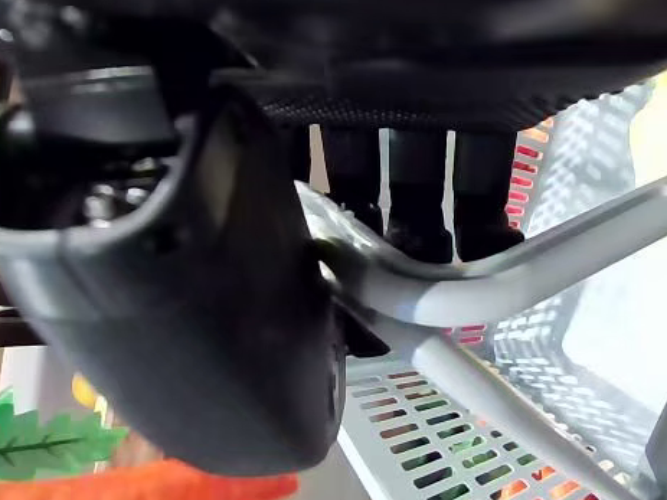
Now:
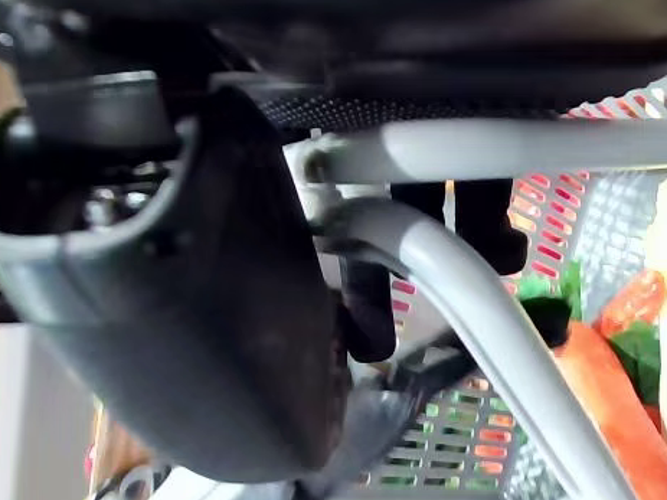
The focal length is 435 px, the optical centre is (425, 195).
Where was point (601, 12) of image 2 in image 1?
on the gripper
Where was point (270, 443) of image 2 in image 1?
on the gripper
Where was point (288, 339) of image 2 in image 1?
on the gripper
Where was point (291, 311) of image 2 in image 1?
on the gripper
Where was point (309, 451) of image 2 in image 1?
on the gripper
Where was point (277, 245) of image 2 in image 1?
on the gripper
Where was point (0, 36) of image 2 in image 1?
on the gripper
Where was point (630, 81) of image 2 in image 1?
on the gripper
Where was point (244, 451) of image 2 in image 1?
on the gripper
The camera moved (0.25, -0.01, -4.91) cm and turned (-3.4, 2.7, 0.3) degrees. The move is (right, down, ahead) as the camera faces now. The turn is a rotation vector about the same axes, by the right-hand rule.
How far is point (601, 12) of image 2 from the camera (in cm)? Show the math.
In image 1: it moves with the camera, so can't triangulate
Depth: about 4.9 cm
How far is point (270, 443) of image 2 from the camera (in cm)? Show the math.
In image 1: it moves with the camera, so can't triangulate
Depth: about 6.7 cm
